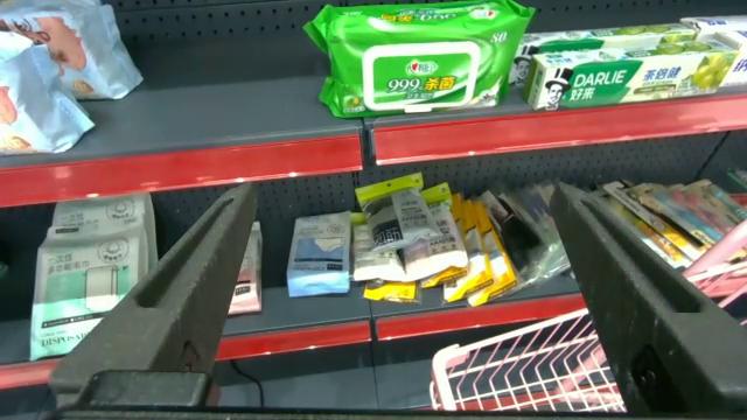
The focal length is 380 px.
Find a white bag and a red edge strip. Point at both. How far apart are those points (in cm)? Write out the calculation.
White bag: pixel (44, 121), depth ≈ 37.8 cm
Red edge strip: pixel (299, 158), depth ≈ 40.6 cm
Difference across the image ≈ 25.1 cm
Depth difference = 40.6 - 37.8 = 2.8 cm
Distance = √(difference across the image² + depth difference²) = √(25.1² + 2.8²) = 25.3 cm
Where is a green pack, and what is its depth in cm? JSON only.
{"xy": [421, 56], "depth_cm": 35.9}
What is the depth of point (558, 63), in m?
0.385
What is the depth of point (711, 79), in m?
0.421
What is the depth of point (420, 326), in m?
0.712
